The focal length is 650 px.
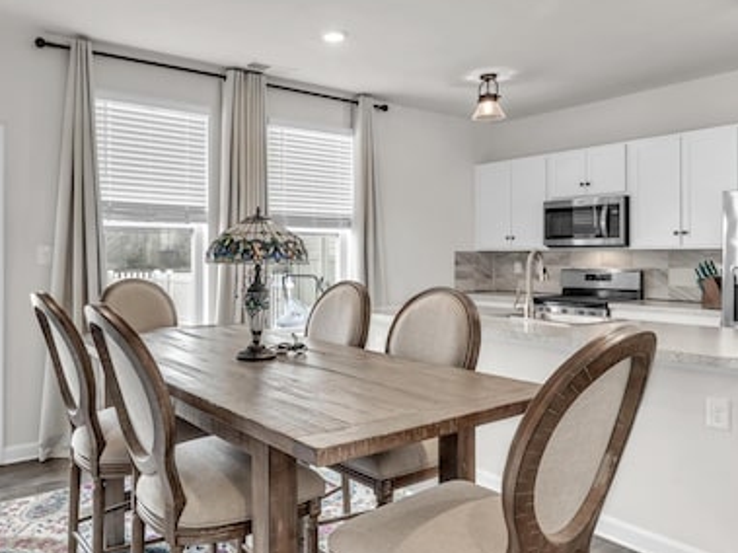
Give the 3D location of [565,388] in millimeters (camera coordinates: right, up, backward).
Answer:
(344, -197, -1171)

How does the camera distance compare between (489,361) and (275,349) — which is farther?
(489,361)

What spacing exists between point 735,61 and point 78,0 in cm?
421

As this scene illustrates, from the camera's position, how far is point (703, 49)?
4272 mm

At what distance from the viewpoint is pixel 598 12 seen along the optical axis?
3609mm

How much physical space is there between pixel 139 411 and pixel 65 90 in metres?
2.89

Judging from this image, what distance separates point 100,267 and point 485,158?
3985mm

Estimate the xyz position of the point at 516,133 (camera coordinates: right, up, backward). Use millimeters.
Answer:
(1403, 1373, -6270)

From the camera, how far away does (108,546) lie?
100 inches

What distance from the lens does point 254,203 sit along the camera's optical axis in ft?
15.0

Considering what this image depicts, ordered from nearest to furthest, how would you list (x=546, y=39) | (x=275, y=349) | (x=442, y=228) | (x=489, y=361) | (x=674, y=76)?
(x=275, y=349)
(x=489, y=361)
(x=546, y=39)
(x=674, y=76)
(x=442, y=228)

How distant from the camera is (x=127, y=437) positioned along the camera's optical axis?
1.78 m

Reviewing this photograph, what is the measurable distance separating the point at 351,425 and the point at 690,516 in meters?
1.80

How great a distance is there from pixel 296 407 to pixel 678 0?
10.2ft

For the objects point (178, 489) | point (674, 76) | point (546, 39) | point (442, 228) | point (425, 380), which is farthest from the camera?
point (442, 228)

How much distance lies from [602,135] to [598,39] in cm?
169

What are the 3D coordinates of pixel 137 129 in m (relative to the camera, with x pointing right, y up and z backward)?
(-1.54, 0.97, -4.16)

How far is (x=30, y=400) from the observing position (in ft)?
12.3

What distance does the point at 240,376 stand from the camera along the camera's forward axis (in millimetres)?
2051

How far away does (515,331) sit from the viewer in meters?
2.93

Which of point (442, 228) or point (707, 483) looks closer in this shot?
point (707, 483)

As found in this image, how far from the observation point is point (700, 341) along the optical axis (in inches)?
104

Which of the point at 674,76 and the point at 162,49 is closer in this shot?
the point at 162,49
